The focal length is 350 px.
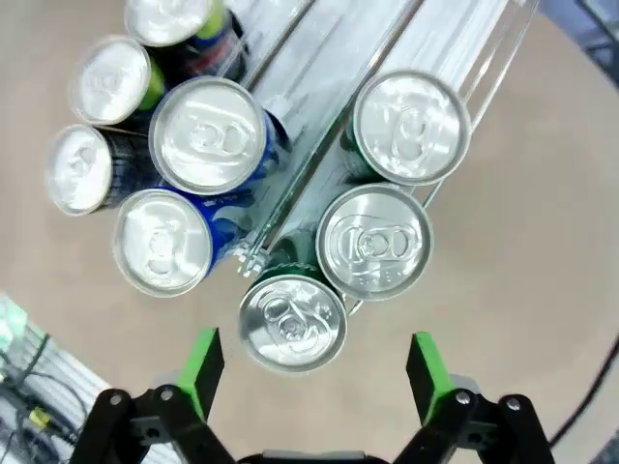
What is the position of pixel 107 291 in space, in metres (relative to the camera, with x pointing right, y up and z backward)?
(-0.203, -0.051, -0.310)

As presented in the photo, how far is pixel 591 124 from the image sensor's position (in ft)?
0.860

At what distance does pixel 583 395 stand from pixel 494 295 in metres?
0.239

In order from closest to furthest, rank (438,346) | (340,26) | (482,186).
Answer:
(340,26) → (482,186) → (438,346)

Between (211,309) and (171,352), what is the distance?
69mm

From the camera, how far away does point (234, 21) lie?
185mm

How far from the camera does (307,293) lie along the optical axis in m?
0.153

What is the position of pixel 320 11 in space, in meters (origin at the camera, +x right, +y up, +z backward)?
(0.010, 0.195, -0.251)

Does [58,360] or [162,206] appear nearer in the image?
[162,206]

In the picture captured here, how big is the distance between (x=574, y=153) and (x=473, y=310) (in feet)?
0.634

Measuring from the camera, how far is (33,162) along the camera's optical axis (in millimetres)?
287

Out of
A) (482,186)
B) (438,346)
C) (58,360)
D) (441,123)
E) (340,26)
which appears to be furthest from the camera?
(58,360)

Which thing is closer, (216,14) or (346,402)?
(216,14)

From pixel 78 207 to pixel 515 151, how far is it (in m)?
0.342

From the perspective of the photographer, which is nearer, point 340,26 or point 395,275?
point 395,275

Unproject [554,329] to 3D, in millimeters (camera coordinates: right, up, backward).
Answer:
(267, -96, -303)

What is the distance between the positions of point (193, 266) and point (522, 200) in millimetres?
286

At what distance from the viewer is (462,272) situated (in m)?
0.295

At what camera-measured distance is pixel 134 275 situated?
15.7 centimetres

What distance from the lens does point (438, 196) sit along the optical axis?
0.283 meters

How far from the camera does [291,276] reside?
0.152 m

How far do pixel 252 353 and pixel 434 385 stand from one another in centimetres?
9.3

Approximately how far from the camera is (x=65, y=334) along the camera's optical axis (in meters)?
0.322
